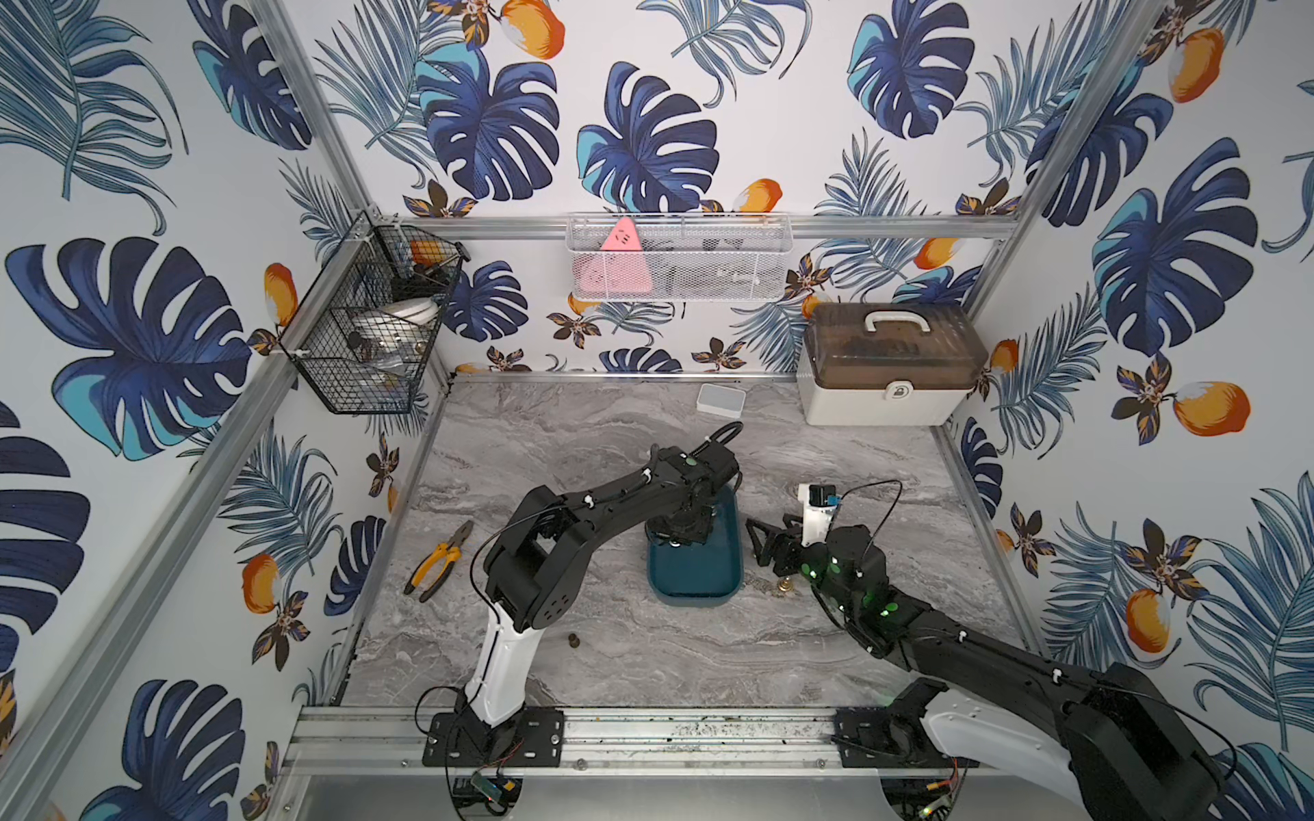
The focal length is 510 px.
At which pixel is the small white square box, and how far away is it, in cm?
(723, 400), 117.4 cm
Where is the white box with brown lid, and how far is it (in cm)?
(861, 364), 104.6 cm
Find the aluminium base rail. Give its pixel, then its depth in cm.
(630, 738), 77.3 cm
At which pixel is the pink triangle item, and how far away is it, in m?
(614, 269), 0.899 m
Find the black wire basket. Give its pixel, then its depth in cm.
(364, 334), 82.9 cm
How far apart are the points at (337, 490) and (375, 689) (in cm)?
32.8
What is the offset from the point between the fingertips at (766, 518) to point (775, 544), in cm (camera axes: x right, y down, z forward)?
-0.7, 2.3, -9.3
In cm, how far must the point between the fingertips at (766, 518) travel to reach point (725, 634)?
20.9
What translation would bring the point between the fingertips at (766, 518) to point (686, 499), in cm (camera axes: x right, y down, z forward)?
-14.2, -5.5, -17.1
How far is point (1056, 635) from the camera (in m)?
0.882
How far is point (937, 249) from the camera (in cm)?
100.8
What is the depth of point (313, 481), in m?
0.816
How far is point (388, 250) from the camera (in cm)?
96.5
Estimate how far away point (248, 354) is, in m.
0.684
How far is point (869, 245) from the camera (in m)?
1.005
